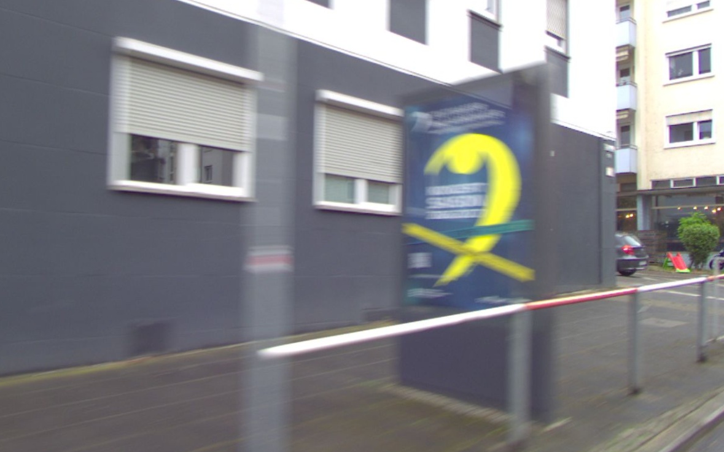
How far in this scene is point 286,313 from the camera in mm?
7658

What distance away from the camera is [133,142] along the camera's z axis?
9.09 metres

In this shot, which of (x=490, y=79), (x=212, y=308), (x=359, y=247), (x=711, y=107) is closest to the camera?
(x=490, y=79)

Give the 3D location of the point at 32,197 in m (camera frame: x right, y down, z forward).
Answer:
(-3.15, -0.27, 5.48)

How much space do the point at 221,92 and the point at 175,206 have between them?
1480mm

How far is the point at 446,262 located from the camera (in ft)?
17.2

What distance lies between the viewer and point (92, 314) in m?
5.80

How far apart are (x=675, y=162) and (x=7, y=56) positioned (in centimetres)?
2856

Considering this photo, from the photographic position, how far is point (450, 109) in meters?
5.28

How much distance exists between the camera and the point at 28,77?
5458 mm

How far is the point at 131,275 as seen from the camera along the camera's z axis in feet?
20.1

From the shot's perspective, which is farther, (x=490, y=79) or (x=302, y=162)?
(x=302, y=162)

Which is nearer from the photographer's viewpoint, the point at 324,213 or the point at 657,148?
the point at 324,213

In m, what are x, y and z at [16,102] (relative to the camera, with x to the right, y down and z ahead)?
(-3.23, -1.12, 5.35)

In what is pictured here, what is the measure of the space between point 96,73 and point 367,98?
13.0 ft

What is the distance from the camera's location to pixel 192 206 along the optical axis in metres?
6.74

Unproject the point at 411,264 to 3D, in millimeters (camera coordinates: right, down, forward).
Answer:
(425, 328, 5459)

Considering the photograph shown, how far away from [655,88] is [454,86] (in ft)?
89.3

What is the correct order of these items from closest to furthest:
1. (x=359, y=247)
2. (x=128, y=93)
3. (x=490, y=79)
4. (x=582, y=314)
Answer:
(x=490, y=79) < (x=128, y=93) < (x=359, y=247) < (x=582, y=314)

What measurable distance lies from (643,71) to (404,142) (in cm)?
2689

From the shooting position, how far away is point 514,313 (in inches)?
382

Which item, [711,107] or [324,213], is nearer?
[324,213]

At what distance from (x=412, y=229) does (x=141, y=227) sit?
114 inches
